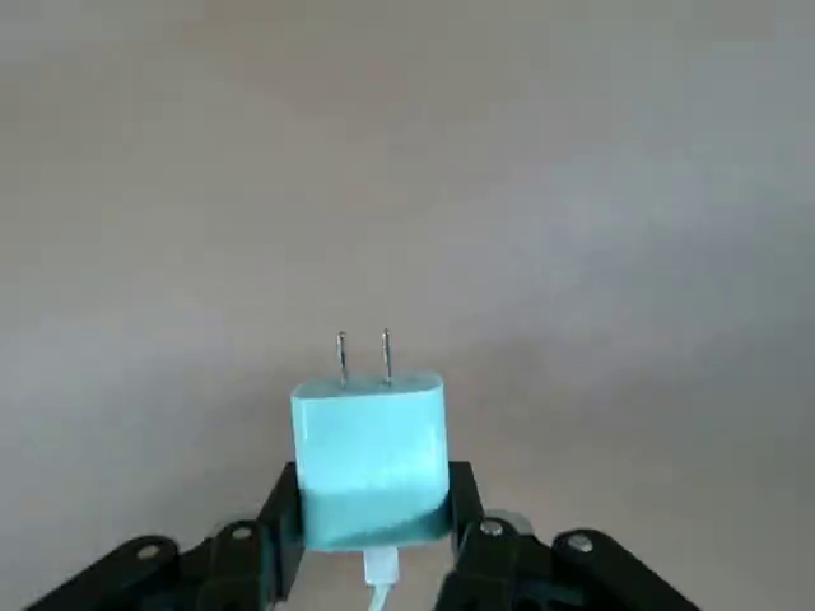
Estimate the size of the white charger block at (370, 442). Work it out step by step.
Actual span: about 4.3 cm
Edge pixels: (366, 378), (377, 546)
Apparent span = sqrt((377 - 366)^2 + (546 - 378)^2) = 168 px
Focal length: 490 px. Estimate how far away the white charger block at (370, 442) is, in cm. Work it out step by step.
Depth = focal length * actual span / apparent span = 490 * 4.3 / 168 = 12.5 cm
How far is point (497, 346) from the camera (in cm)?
23.2
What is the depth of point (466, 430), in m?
0.231
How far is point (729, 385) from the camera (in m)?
0.230
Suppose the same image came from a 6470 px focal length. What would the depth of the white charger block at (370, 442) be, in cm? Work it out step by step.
Depth = focal length * actual span / apparent span = 6470 * 4.3 / 168 = 165.6 cm
